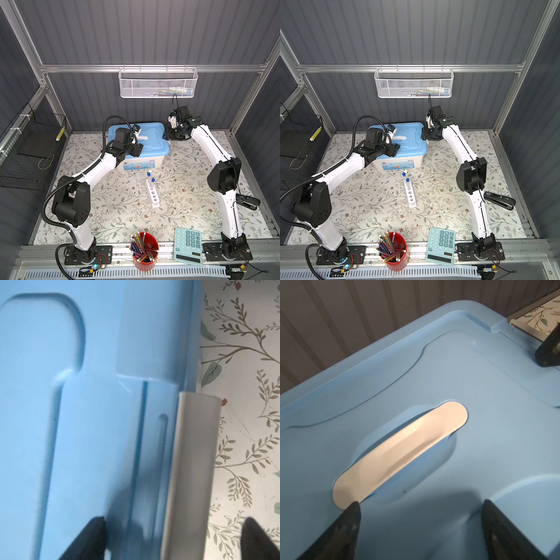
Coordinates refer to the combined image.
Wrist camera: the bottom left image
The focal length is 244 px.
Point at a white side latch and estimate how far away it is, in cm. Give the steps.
Pixel: (192, 481)
Edges: (168, 502), (209, 507)
Size in pixels = sqrt((209 - 168)**2 + (507 - 502)**2) = 41 px
Physical size ~ 1.6 cm
Depth = focal length * physical size / size in pixels = 244 * 1.6 / 41 = 9.5 cm
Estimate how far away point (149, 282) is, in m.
0.09
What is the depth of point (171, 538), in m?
0.09
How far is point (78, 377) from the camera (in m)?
0.10
